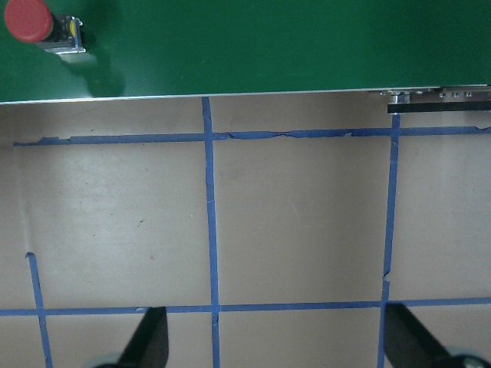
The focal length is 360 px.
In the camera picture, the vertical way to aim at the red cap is up.
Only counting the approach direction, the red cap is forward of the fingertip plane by 16.3 centimeters.
